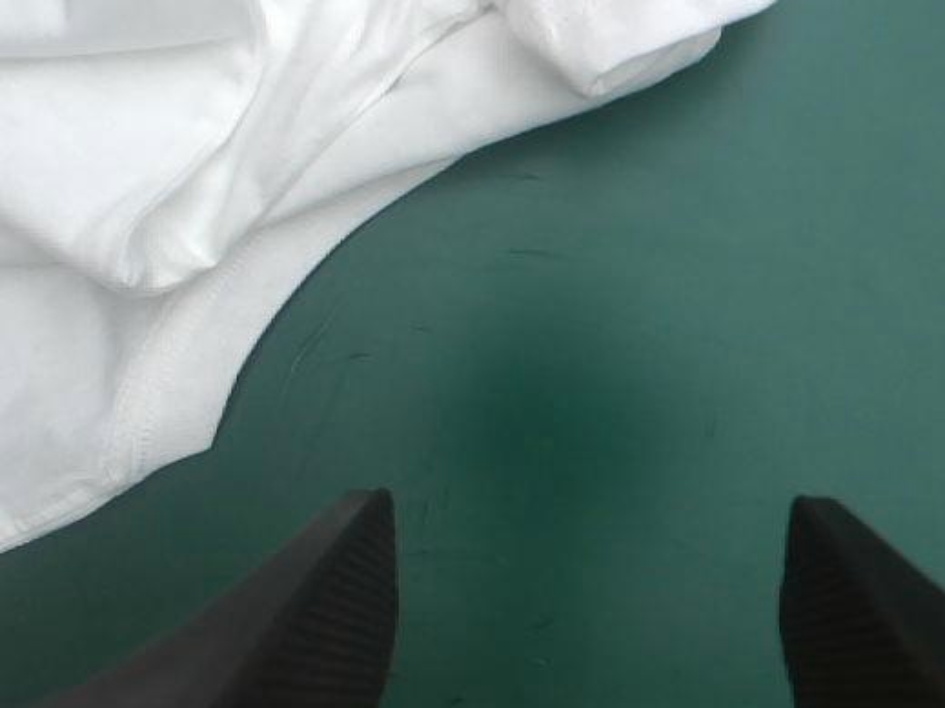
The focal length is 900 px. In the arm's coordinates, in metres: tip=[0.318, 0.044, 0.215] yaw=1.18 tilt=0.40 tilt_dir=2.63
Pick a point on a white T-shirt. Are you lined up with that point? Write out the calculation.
White T-shirt: pixel (224, 91)
Spot straight below the gripper: (559, 449)
Gap right in the picture ≈ -0.094 m
Gap up in the picture ≈ 0.097 m
Picture right, in the arm's axes = (cos(yaw), sin(yaw)) = (cos(1.18), sin(1.18)) = (0.381, 0.925)
Picture up, in the arm's axes = (-sin(yaw), cos(yaw)) = (-0.925, 0.381)
Move = gap right * picture right + gap up * picture up = -0.094 * (0.381, 0.925) + 0.097 * (-0.925, 0.381) = (-0.126, -0.050) m
Goal = tip + move = (0.318, 0.044) + (-0.126, -0.050) = (0.192, -0.006) m
Length of the move = sqrt((-0.126)^2 + (-0.050)^2) = 0.136 m
Lined up (within 0.02 m)? 0.136 >= 0.02, so no
